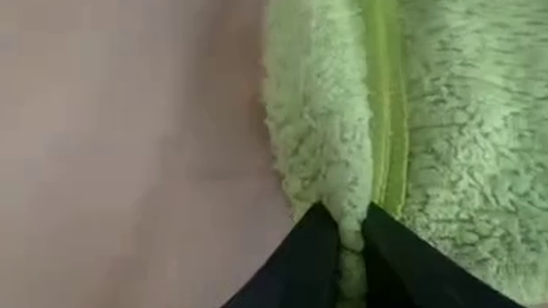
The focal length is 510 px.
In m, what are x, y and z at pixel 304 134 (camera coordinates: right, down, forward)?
(0.007, -0.005, 0.118)

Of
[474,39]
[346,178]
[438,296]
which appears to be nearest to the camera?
[438,296]

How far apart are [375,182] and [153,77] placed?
0.219 feet

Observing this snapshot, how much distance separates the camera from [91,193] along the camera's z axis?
12.4 centimetres

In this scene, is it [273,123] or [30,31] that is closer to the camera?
[273,123]

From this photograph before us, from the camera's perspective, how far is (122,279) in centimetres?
11.5

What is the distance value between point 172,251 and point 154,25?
6.6 cm

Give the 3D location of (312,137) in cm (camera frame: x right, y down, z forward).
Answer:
(0.9, -0.4, 11.6)

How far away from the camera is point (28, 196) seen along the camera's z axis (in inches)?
4.93

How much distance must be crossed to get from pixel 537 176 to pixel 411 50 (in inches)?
1.74

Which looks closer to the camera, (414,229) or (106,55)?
(414,229)

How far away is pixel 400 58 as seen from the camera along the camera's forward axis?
131 mm

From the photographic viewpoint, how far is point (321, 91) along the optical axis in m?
0.118

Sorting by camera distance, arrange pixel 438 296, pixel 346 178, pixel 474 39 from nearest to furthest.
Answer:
1. pixel 438 296
2. pixel 346 178
3. pixel 474 39

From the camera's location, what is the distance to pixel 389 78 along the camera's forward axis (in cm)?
12.7

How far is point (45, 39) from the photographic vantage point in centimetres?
14.6

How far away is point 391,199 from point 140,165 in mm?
61

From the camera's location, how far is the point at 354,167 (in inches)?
4.27

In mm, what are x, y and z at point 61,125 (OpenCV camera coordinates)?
(-55, -8, 133)

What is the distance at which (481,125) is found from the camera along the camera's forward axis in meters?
0.120

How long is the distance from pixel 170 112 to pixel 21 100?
4.1 centimetres

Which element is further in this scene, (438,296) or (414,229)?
(414,229)
